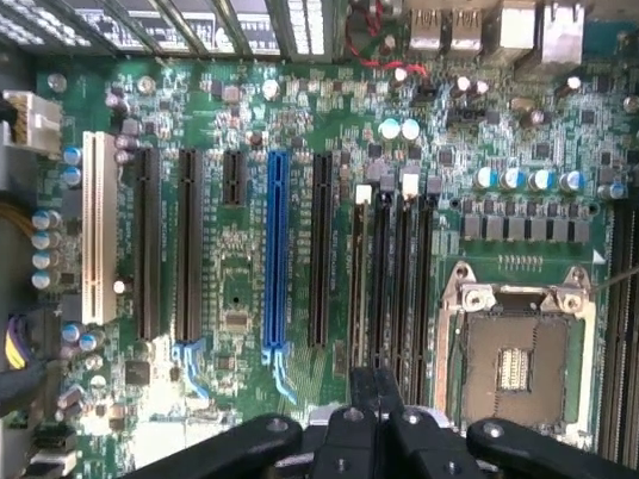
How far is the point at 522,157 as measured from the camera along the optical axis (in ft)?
0.717

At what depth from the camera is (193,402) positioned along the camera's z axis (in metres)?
0.224

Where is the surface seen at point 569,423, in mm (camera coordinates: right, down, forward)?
(122, 90, 222)

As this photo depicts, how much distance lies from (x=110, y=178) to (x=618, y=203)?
0.772ft

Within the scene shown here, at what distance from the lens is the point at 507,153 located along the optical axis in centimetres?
21.9

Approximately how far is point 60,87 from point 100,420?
0.518 feet

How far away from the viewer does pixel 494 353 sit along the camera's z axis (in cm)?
22.1

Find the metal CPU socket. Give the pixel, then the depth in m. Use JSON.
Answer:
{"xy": [514, 359], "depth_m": 0.221}

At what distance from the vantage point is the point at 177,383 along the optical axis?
225 millimetres

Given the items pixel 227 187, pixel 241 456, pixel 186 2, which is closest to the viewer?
pixel 241 456

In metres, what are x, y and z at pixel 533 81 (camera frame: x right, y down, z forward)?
(0.100, -0.074, 0.217)

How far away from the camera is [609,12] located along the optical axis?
0.196 meters

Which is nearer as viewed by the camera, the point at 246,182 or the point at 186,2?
the point at 186,2

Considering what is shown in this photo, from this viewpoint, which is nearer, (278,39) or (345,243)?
(278,39)

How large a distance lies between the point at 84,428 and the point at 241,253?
115 mm

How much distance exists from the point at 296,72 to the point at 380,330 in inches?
5.00

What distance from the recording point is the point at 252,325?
0.223 m

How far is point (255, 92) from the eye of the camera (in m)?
0.220
